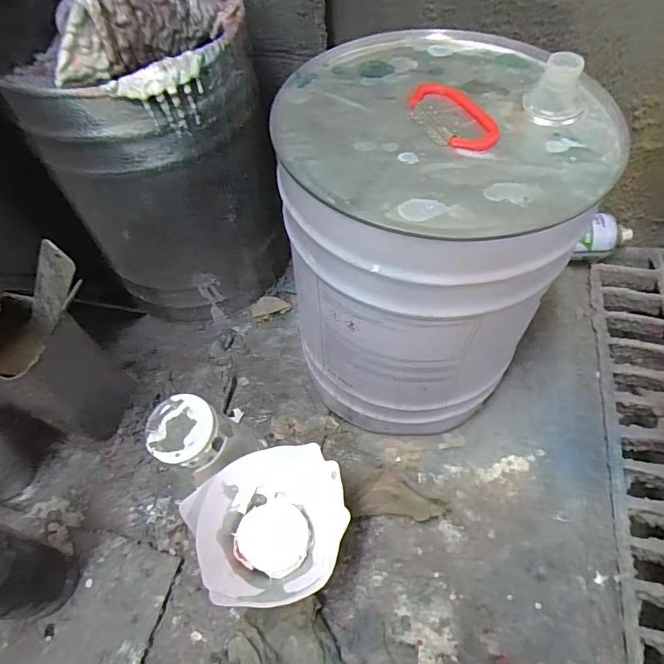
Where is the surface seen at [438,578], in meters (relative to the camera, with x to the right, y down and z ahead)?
(0.110, 0.256, 0.487)

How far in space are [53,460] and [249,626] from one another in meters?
0.309

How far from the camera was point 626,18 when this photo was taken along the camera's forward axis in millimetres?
498

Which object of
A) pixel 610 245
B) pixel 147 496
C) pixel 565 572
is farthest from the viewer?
pixel 610 245

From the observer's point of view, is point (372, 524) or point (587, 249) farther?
point (587, 249)

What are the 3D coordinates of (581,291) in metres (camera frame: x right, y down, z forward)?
(0.358, -0.058, 0.672)

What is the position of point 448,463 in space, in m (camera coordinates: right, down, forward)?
(0.139, 0.157, 0.557)

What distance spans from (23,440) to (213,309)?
0.903 ft

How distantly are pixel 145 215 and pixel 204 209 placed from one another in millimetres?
63

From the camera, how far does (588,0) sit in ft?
1.625

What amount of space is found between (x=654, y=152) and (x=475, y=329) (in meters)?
0.427

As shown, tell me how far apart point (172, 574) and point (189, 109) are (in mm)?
463

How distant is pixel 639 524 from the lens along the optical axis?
51.9 centimetres

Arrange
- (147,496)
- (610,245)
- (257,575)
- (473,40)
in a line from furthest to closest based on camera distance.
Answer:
1. (610,245)
2. (147,496)
3. (473,40)
4. (257,575)

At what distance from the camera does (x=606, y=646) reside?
45.1cm

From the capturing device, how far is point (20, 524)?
20.53 inches

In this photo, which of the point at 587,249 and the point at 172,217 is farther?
the point at 587,249

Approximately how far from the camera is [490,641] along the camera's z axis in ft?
1.489

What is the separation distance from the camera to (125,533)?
0.519 m

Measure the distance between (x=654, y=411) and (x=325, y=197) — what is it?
48.8 cm

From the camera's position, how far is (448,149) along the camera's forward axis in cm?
35.1

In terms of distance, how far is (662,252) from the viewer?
69.2 cm

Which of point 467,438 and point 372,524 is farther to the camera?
point 467,438
